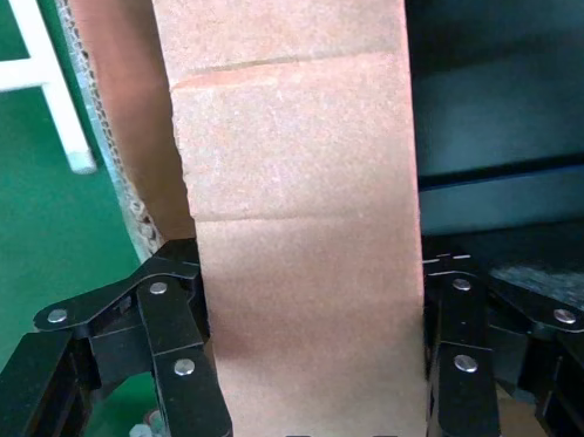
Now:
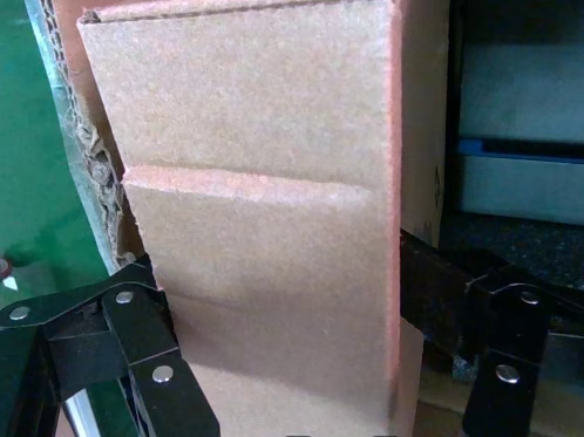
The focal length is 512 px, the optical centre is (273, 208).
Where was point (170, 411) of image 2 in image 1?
on the gripper
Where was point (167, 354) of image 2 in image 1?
on the gripper
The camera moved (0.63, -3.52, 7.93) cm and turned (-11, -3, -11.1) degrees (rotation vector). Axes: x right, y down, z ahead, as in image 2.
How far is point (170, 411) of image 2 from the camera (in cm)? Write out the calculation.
In image 1: it moves with the camera, so can't triangulate
Depth by eye ≈ 8.6 cm
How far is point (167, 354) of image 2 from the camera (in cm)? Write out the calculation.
In image 1: it moves with the camera, so can't triangulate
Depth by eye ≈ 10.0 cm
